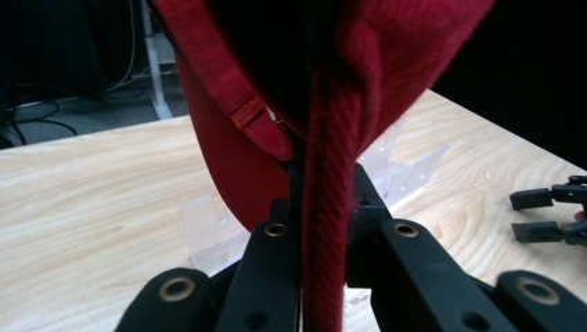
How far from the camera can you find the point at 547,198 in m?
0.419

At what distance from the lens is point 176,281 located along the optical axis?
59mm

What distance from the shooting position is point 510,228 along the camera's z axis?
437 mm

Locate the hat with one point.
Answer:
(326, 208)

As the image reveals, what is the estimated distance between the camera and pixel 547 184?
0.542 m
